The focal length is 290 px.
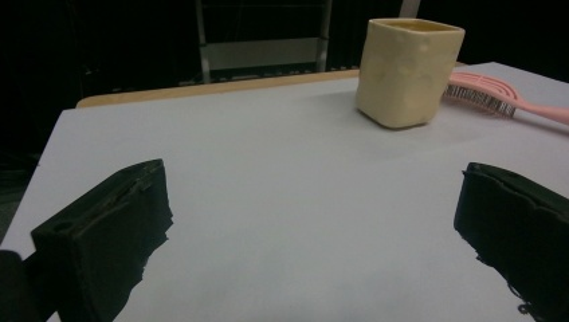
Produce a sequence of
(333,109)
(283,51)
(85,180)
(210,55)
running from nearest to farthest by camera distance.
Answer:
1. (85,180)
2. (333,109)
3. (210,55)
4. (283,51)

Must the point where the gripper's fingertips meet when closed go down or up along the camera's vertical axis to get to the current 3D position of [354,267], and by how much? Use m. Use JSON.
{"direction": "down", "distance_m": 0.062}

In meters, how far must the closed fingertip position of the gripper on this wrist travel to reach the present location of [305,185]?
0.14

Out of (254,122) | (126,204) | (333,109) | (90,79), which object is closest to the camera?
(126,204)

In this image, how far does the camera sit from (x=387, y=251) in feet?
0.66

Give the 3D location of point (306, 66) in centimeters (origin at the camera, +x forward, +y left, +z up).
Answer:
(190.8, -14.4, 62.3)

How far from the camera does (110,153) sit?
0.935ft

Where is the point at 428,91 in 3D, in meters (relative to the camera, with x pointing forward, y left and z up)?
(0.325, -0.162, 0.078)

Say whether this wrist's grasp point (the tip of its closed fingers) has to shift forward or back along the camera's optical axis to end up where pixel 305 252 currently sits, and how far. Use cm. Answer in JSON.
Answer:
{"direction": "forward", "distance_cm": 8.4}

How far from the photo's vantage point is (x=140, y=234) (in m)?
0.07

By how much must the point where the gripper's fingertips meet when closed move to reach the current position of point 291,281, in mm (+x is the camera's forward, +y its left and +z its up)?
(66, 5, -66)

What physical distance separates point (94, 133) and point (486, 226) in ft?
1.17

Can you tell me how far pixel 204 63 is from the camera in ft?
5.37

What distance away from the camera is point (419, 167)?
0.29m

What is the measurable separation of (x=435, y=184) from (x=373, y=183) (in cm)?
5.8

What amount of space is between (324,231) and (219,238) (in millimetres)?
75

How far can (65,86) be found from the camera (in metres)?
1.25

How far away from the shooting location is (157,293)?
169 millimetres

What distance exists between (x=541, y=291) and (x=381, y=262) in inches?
5.29

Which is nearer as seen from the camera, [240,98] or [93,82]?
[240,98]

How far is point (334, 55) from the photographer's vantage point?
189.5cm

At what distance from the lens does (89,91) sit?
137.1 centimetres

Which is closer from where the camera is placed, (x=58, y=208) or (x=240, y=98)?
(x=58, y=208)

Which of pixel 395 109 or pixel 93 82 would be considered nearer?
pixel 395 109

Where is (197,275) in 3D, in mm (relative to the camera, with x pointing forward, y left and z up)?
(179, 54, -71)

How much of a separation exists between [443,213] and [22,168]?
5.598 feet

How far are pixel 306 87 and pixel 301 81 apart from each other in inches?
3.36
